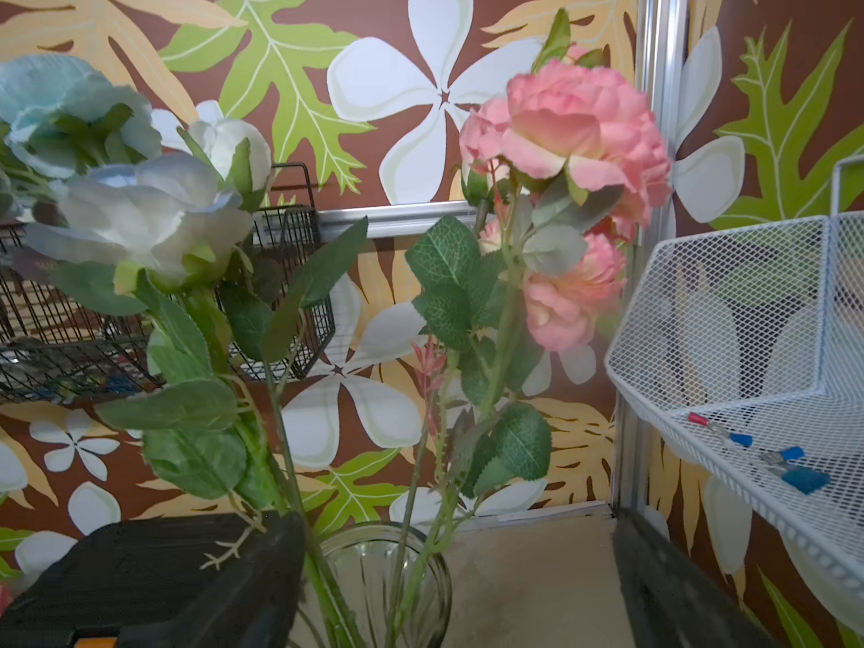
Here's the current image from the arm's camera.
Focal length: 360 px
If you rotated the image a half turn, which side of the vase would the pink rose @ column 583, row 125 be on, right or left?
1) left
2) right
1) left

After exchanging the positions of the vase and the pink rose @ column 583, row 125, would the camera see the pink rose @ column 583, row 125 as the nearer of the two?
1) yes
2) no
2) no

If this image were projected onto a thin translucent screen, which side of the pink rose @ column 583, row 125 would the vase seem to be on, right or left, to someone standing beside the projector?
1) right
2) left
2) left

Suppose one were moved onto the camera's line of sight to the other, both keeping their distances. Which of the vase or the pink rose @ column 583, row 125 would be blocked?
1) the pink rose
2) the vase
2) the vase

